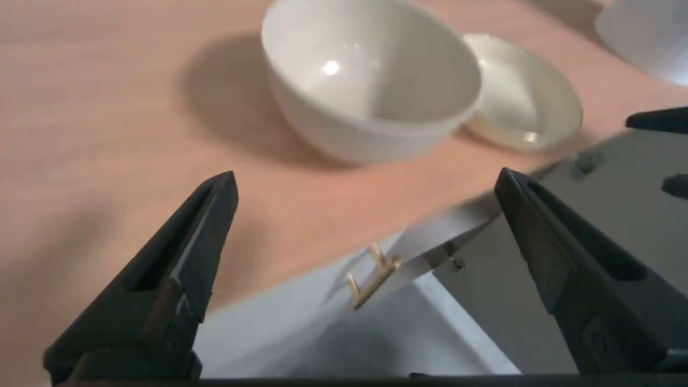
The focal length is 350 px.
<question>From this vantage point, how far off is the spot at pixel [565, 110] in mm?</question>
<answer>310 mm</answer>
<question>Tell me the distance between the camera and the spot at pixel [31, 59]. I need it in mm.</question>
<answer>213 mm</answer>
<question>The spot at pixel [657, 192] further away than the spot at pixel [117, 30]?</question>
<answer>Yep</answer>
